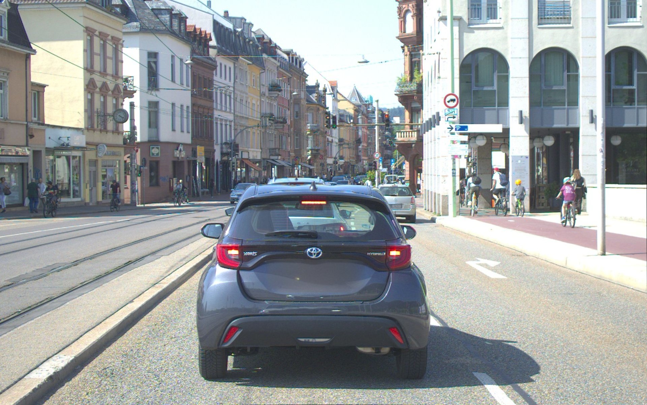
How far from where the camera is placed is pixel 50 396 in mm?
7967

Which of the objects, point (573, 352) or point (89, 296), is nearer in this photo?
point (573, 352)

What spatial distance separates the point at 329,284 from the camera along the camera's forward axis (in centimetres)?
844

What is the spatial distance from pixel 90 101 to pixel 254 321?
62621 millimetres

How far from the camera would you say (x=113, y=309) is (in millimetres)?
12833

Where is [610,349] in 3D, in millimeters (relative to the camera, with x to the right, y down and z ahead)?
(2690, 1392, 10757)

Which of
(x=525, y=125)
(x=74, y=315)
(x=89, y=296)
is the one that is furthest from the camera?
(x=525, y=125)

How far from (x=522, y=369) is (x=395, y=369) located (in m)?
1.15

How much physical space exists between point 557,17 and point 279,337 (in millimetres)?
41029

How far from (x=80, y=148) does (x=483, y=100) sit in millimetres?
26558

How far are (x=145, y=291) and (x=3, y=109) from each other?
43.2m

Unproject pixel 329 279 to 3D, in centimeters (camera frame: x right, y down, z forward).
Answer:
(6, 59, 843)

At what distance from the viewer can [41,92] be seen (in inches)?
2378

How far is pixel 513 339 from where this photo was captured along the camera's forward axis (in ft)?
37.3

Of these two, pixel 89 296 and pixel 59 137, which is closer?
pixel 89 296

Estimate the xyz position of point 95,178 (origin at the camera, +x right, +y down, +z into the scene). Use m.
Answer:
(-13.54, -1.19, 69.19)

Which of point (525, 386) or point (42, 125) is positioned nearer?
point (525, 386)

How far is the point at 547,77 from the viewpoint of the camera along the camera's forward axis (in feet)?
156

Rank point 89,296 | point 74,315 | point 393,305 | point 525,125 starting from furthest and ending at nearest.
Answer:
point 525,125
point 89,296
point 74,315
point 393,305

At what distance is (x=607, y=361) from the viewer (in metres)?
10.1

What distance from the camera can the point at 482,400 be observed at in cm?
817

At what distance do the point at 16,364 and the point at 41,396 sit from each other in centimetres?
145

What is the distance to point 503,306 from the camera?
47.5 ft
